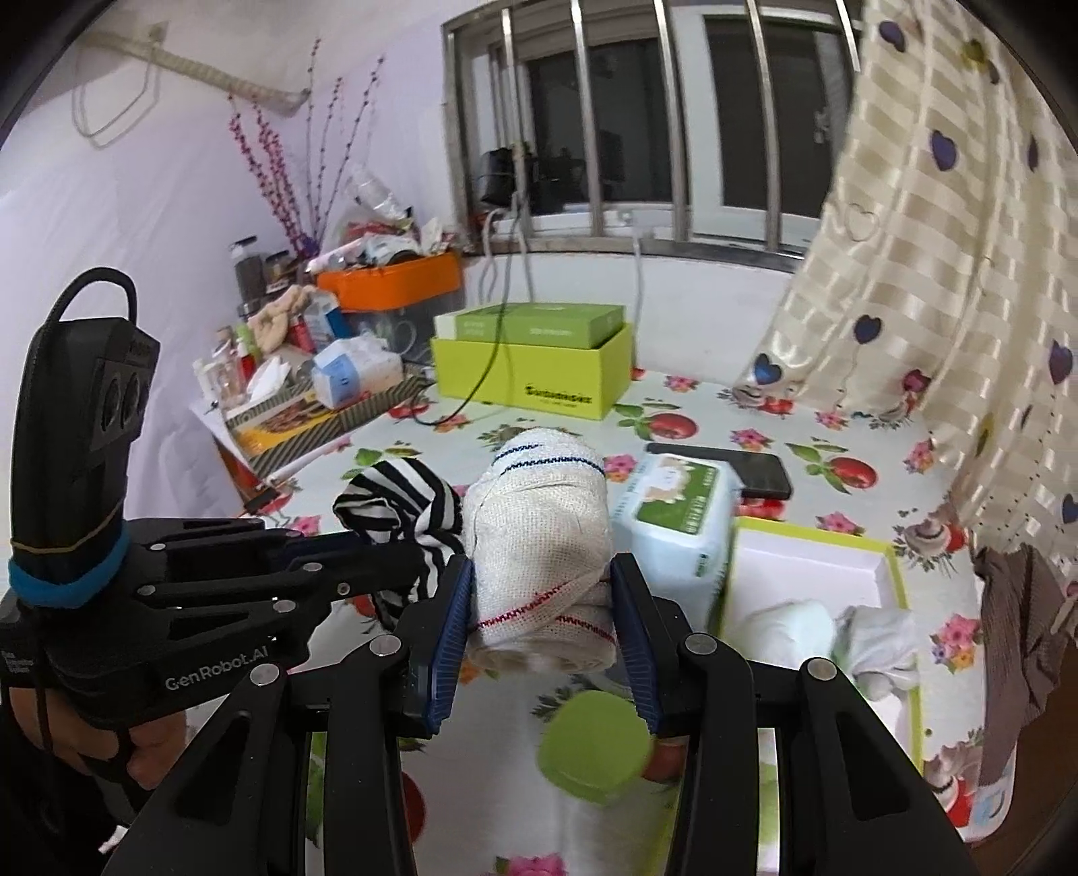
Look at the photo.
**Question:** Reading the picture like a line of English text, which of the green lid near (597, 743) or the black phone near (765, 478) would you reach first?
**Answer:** the green lid

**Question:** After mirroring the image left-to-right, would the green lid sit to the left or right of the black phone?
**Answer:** right

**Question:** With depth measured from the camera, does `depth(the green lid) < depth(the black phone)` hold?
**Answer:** yes

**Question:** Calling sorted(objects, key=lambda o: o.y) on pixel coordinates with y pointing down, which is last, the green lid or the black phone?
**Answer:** the green lid

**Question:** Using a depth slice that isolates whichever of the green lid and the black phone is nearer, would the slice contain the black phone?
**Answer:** no

